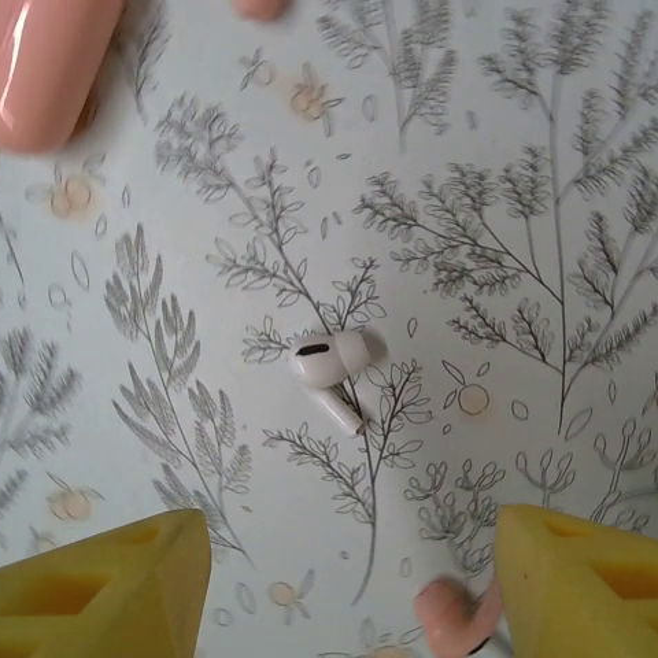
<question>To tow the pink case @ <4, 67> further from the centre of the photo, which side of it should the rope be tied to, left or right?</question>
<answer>left</answer>
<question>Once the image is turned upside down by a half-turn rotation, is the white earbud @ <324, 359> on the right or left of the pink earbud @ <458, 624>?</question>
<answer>right</answer>
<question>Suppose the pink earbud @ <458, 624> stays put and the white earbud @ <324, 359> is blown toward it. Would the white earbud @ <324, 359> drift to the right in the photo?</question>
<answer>yes</answer>
